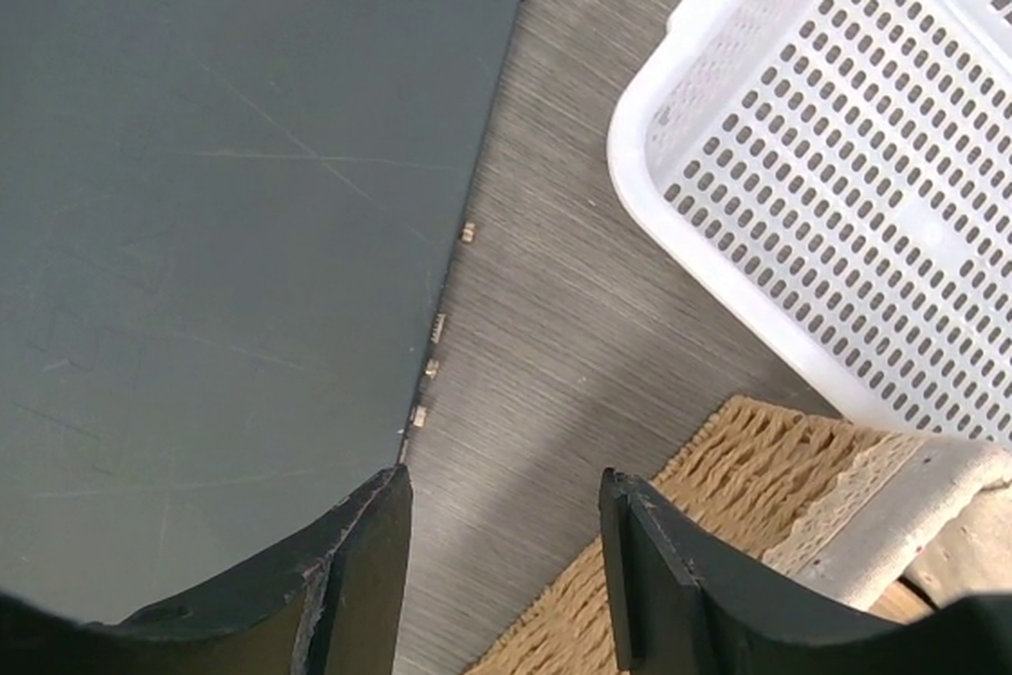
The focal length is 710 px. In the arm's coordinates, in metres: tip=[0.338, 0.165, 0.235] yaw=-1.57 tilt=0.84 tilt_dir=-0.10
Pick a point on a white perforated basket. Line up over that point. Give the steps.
White perforated basket: at (857, 150)
Spot straight below the gripper: (469, 418)
Gap right in the picture ≈ 0.205 m
Gap up in the picture ≈ 0.144 m
Picture right, in the arm's axes = (cos(yaw), sin(yaw)) = (cos(-1.57), sin(-1.57)) = (0.001, -1.000)
Picture up, in the arm's axes = (-sin(yaw), cos(yaw)) = (1.000, 0.001)
Move = gap right × picture right + gap up × picture up = 0.205 × (0.001, -1.000) + 0.144 × (1.000, 0.001) = (0.144, -0.205) m
New position = tip + move = (0.338, 0.165) + (0.144, -0.205) = (0.482, -0.040) m
Distance to move = √(0.144² + (-0.205)²) = 0.251 m
Already lined up (within 0.02 m)? 0.251 ≥ 0.02, so no
